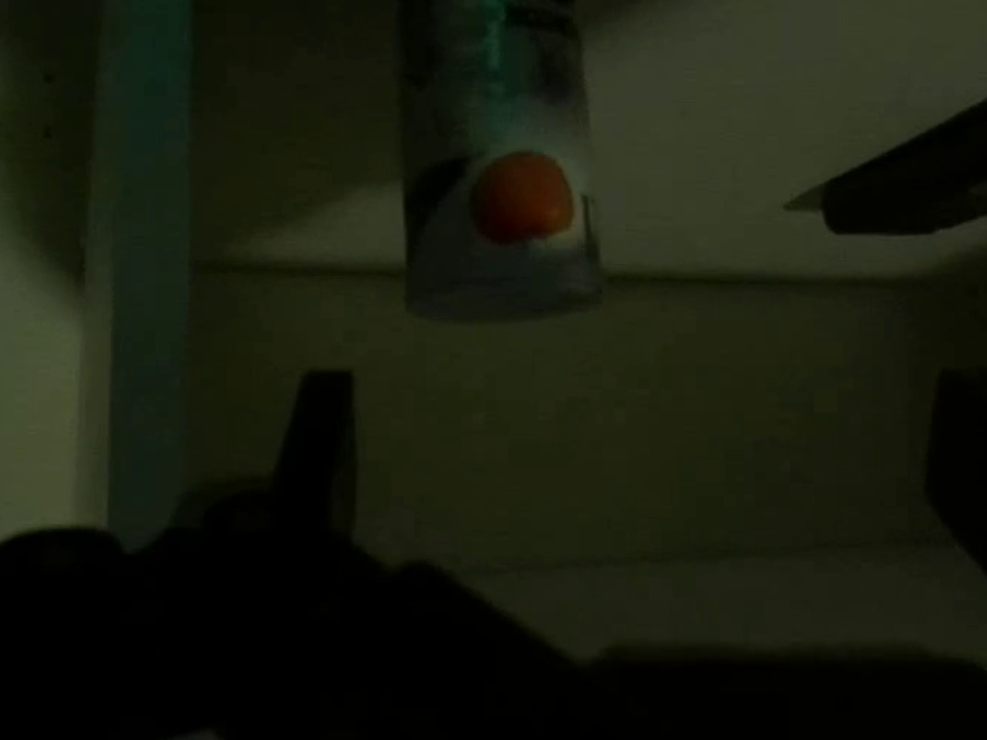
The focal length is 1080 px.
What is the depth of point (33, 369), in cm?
55.6
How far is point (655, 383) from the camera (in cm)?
65.1
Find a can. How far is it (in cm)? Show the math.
Location: (492, 93)
Edges: (400, 96), (583, 85)
Size in pixels = sqrt((583 - 400)**2 + (96 - 85)**2) = 183 px
True size ~ 3.7 cm
Depth = focal length * true size / size in pixels = 1080 * 3.7 / 183 = 21.8 cm
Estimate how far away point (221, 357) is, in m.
0.569
